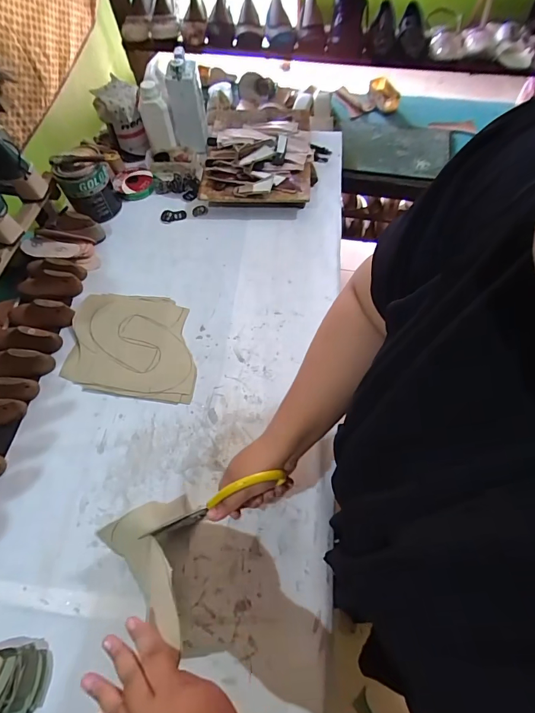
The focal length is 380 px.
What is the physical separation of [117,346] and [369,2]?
1.156 m

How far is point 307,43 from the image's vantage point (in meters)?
1.041

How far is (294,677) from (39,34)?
1783mm

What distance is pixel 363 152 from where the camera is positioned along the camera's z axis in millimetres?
1231

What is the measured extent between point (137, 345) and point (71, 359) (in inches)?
5.38

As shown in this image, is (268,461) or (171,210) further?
(171,210)

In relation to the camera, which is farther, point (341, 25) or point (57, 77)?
point (57, 77)

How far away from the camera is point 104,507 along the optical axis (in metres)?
0.619

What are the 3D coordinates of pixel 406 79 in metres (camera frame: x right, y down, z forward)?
(0.457, -0.911, 1.252)

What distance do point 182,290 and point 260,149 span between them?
0.388 m

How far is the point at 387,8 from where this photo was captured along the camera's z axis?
98.9 centimetres

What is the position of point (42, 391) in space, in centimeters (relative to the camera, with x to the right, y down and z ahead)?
(-42.9, 6.6, 72.6)

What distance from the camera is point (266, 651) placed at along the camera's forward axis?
52.3 cm

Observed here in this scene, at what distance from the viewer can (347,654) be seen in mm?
1154

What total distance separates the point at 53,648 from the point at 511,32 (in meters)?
1.595

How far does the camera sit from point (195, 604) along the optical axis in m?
0.554

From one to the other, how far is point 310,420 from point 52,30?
159.7 cm

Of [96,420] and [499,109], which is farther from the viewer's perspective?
[499,109]

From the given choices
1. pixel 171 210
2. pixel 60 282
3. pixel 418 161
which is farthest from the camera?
pixel 418 161

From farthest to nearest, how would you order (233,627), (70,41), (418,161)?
(70,41) → (418,161) → (233,627)

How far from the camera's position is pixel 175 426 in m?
0.679

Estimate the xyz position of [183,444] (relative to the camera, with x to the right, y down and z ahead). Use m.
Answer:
(-0.146, 0.153, 0.663)

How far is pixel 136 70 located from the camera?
125.9cm
